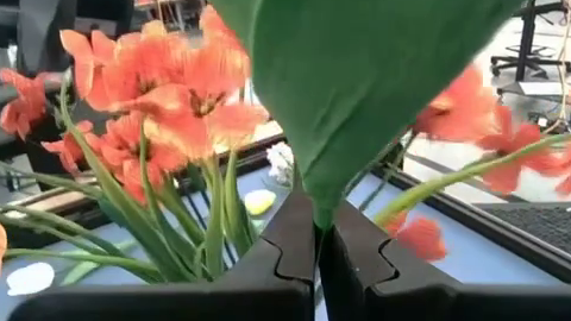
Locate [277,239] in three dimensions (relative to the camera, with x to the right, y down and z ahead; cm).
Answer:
(-0.2, 1.5, 7.4)

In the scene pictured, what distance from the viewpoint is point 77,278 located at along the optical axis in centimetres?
47.5

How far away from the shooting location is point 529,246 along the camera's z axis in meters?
0.442

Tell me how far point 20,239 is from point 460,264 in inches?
22.32

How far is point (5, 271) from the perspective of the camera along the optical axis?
502mm

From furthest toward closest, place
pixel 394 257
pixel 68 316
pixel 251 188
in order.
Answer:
pixel 251 188, pixel 394 257, pixel 68 316

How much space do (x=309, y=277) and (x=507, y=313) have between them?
0.031m

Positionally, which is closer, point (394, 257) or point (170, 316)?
point (170, 316)

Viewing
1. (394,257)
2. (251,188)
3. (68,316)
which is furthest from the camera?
(251,188)

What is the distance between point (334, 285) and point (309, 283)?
0.024m

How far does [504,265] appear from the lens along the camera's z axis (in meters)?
0.436

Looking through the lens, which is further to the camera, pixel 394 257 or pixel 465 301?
pixel 394 257

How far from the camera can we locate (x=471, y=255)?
17.95 inches

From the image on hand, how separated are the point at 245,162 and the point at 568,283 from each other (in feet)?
1.564

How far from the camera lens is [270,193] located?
1.984 feet

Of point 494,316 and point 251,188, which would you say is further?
point 251,188

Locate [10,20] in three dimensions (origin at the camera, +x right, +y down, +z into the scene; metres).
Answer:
(-0.163, -0.082, 0.218)

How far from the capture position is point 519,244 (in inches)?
17.73

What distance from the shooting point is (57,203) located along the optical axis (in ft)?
1.994

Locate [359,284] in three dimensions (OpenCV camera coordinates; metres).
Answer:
(0.012, 0.020, 0.063)

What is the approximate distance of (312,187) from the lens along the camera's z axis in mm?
88

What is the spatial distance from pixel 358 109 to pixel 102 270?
50.9 centimetres
